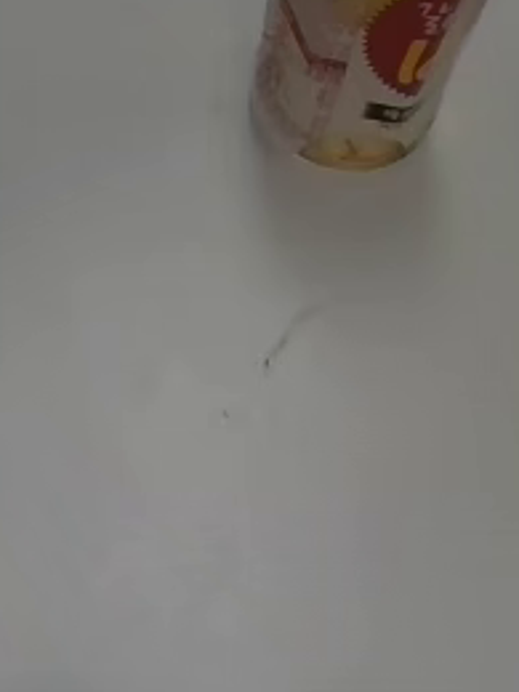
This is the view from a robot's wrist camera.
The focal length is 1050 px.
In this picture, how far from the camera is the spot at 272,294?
approximately 14 in
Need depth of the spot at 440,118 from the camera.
approximately 16 in
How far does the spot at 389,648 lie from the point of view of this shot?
approximately 13 in
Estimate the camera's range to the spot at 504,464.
approximately 14 in
